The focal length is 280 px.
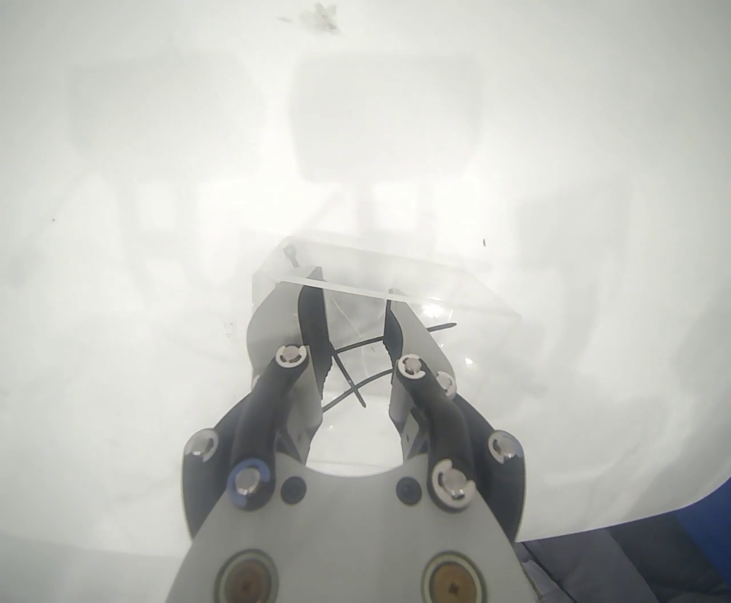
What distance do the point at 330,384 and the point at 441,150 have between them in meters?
0.134

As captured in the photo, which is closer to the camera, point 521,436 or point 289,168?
point 289,168

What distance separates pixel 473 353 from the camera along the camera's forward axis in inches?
6.21

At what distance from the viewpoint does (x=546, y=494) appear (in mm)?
234

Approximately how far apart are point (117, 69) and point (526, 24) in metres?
0.155

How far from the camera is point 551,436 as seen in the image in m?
0.195

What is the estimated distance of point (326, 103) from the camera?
103 mm

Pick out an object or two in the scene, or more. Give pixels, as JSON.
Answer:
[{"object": "clear plastic box", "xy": [456, 285]}]

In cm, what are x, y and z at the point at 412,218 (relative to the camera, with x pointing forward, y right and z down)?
(12.4, 2.6, -3.8)

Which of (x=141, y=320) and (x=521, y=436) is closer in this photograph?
(x=141, y=320)

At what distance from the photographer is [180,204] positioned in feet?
0.381

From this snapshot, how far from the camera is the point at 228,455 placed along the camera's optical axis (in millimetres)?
70

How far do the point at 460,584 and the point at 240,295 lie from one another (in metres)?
0.130

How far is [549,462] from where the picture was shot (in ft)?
0.690

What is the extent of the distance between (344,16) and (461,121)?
0.057 metres

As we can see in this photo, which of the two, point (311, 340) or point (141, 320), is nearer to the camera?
point (311, 340)

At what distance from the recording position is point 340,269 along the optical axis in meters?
0.133

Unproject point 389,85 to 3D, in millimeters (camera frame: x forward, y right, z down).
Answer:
(101, 13, -82)
